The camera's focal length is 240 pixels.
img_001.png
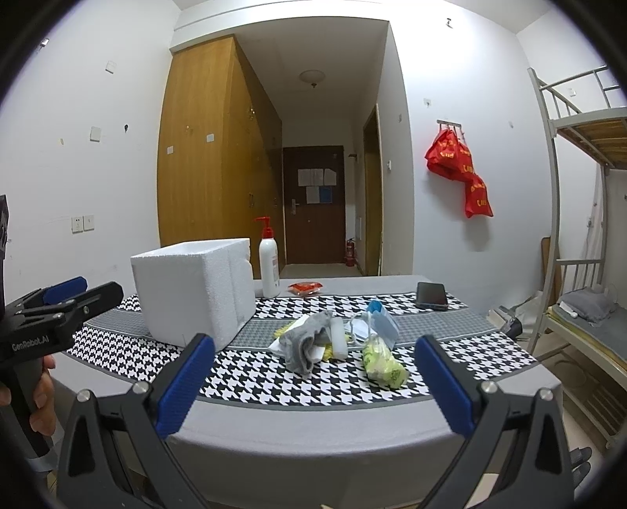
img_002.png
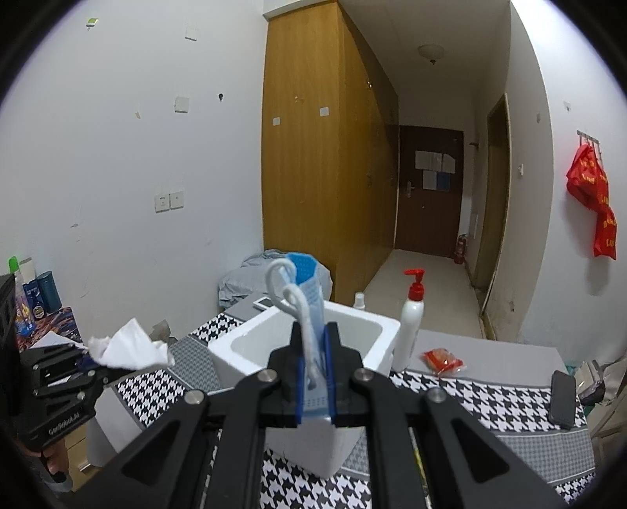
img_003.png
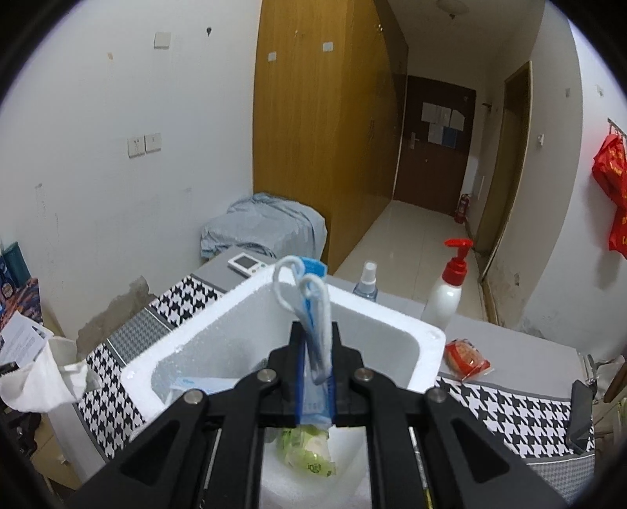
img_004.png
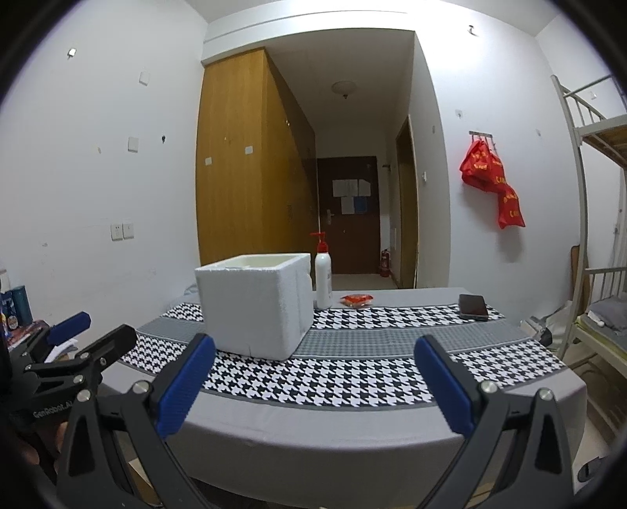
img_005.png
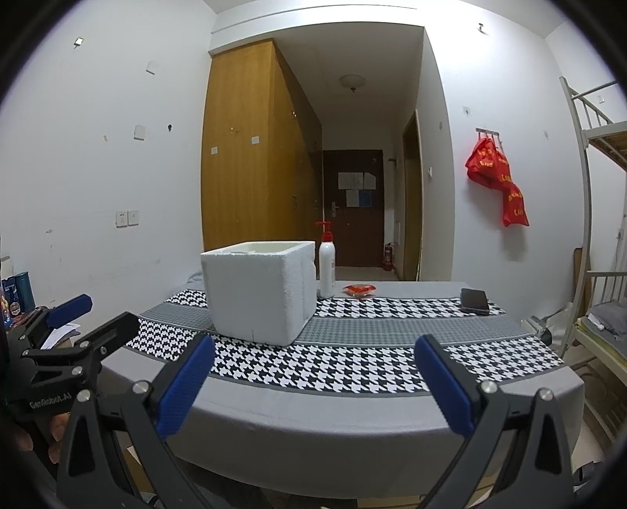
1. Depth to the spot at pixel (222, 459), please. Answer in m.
Approximately 0.237 metres.
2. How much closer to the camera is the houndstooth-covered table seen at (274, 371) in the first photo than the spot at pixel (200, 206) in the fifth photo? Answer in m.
1.420 metres.
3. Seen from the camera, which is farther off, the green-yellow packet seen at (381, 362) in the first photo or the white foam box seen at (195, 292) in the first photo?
The white foam box.
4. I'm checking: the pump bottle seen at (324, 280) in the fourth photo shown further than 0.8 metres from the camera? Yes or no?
No.
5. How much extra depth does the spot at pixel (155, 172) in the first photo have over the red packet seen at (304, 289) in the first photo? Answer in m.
Approximately 0.867 metres.
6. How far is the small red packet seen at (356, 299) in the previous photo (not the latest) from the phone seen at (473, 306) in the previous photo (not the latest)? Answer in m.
Approximately 0.313 metres.
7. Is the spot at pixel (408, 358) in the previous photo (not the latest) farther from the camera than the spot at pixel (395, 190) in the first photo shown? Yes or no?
No.
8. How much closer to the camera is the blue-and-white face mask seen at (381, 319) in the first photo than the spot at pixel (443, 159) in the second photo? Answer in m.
2.676 metres.
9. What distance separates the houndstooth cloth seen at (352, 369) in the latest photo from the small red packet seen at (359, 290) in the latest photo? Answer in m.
Approximately 0.310 metres.
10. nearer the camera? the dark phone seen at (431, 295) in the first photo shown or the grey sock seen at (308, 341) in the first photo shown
The grey sock.
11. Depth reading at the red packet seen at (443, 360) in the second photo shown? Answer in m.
Approximately 0.393 metres.
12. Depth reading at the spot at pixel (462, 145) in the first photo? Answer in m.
Approximately 1.193 metres.
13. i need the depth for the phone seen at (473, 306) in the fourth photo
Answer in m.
Approximately 0.508 metres.
